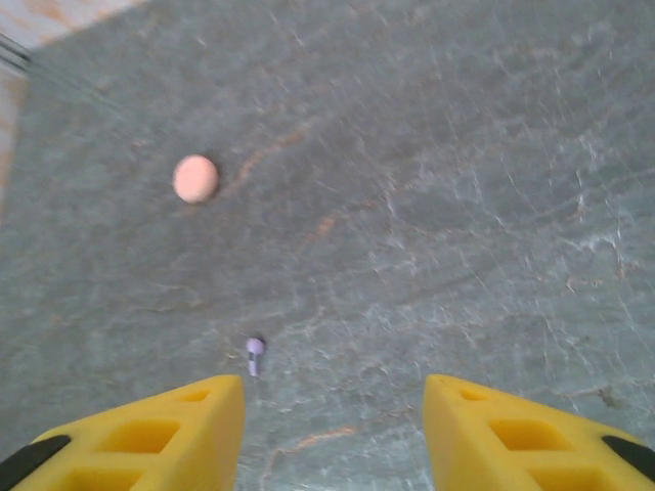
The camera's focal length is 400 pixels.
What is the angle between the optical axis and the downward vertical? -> approx. 28°
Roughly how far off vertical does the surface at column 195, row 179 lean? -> approx. 87°
